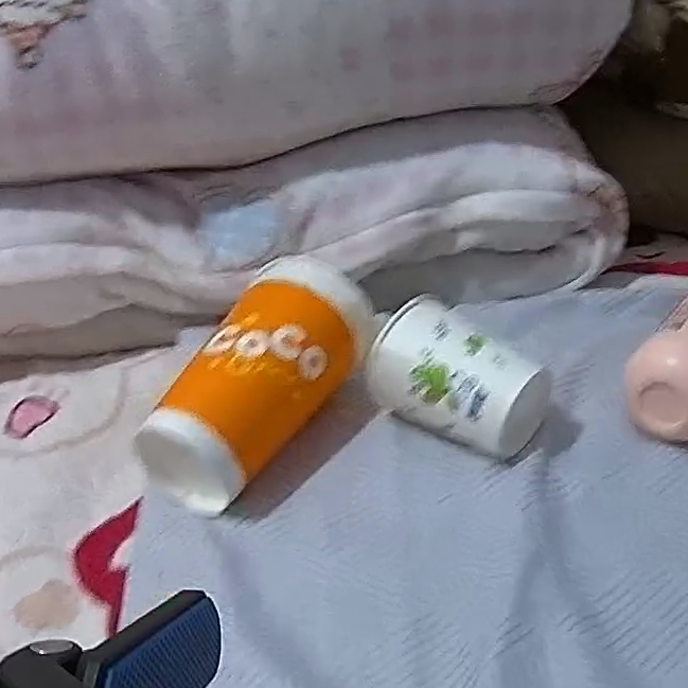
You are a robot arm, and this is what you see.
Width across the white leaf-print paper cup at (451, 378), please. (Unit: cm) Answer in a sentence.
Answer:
The real width of the white leaf-print paper cup at (451, 378) is roughly 5.7 centimeters.
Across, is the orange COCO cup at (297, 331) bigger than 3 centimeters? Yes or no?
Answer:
yes
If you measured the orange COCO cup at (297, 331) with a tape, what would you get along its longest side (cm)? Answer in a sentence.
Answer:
Taking its longest dimension, the orange COCO cup at (297, 331) measures about 14.9 centimeters.
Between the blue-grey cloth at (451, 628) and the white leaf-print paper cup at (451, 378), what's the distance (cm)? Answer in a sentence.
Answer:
The vector from the blue-grey cloth at (451, 628) to the white leaf-print paper cup at (451, 378) has a length of 12.7 centimeters.
